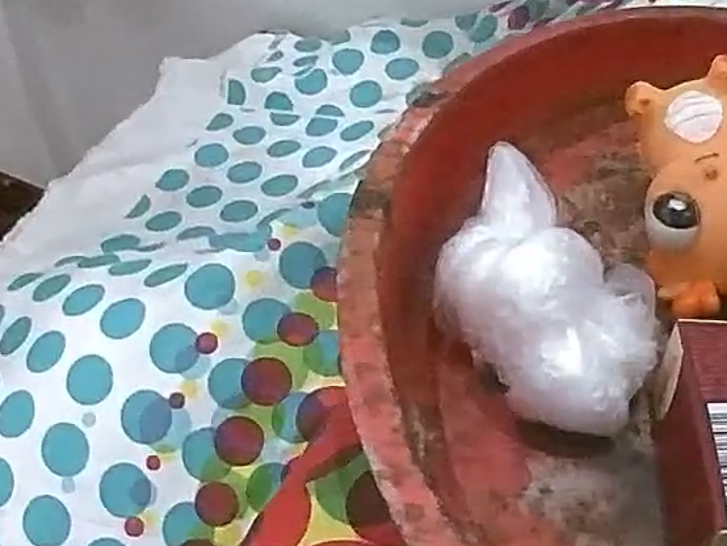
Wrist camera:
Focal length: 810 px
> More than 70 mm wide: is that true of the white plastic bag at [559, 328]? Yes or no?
no
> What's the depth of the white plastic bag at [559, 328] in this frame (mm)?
194
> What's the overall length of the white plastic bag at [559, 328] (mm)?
61
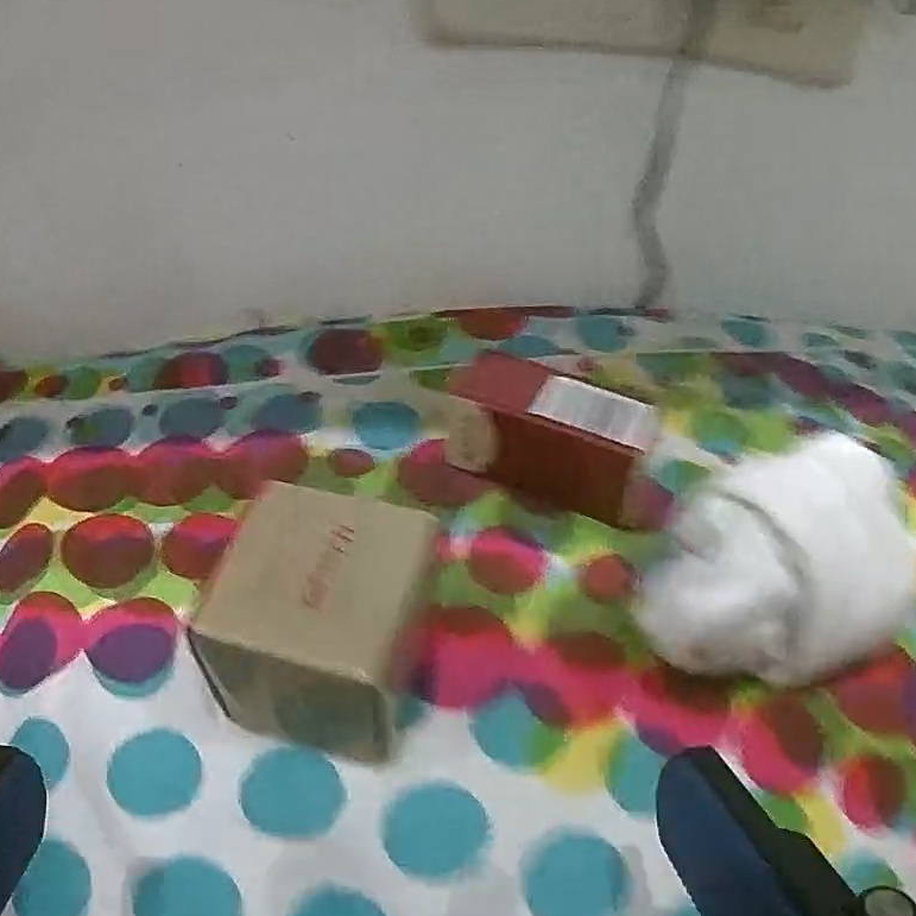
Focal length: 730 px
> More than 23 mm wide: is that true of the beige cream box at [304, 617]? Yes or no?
yes
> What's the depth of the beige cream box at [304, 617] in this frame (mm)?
147
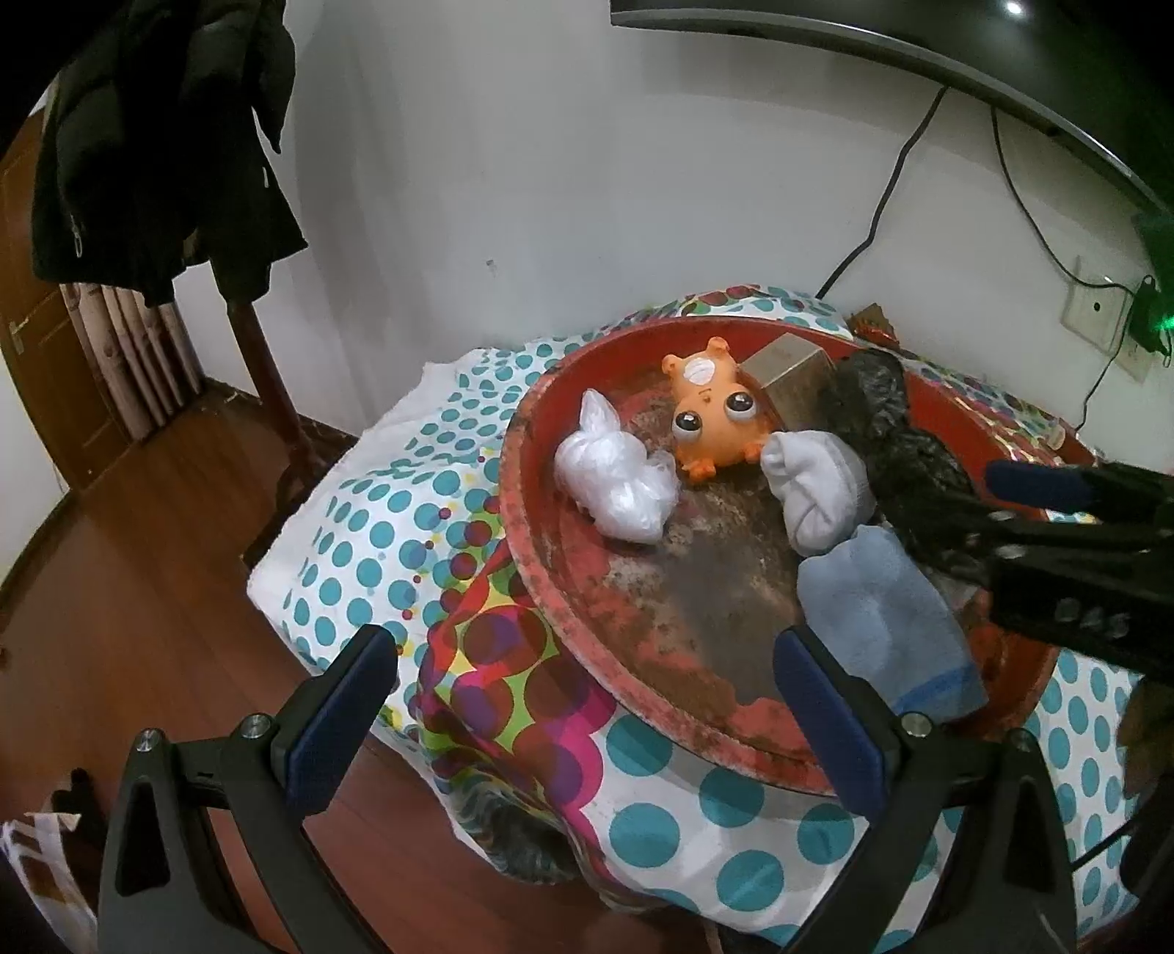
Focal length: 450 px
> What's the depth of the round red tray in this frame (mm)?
184
